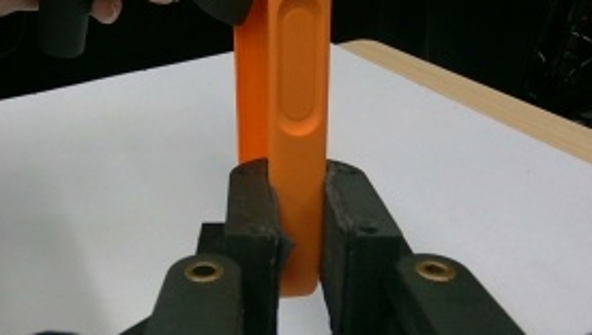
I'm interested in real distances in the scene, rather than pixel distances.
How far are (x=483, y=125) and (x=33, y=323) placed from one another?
0.389m

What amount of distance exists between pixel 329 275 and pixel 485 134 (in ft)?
1.224

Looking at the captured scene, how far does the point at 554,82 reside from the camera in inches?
69.50

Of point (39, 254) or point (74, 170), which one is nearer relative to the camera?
point (39, 254)

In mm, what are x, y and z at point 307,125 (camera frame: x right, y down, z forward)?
(2, -8, 93)

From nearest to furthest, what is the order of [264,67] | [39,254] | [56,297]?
1. [264,67]
2. [56,297]
3. [39,254]

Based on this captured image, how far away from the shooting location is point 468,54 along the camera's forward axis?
1.639 m

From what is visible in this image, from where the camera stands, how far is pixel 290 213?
9.7 cm

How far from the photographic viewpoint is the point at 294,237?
9.8 cm

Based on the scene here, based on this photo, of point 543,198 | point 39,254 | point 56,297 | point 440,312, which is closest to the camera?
point 440,312

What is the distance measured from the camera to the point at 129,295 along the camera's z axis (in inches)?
10.30

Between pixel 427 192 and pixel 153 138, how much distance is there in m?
0.237

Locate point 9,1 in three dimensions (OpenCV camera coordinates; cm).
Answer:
(-13.4, -7.8, 20.5)

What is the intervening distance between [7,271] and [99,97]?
0.251 meters

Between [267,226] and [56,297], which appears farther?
[56,297]

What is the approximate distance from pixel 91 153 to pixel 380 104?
0.279 metres

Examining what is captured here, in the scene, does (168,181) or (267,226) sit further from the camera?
(168,181)

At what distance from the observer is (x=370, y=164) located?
1.249ft

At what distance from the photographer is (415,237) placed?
310mm

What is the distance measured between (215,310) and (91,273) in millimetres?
246

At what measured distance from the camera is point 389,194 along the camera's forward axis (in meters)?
0.348

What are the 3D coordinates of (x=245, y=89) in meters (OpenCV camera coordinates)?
(-0.016, -0.025, 0.146)

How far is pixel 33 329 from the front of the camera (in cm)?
24.0
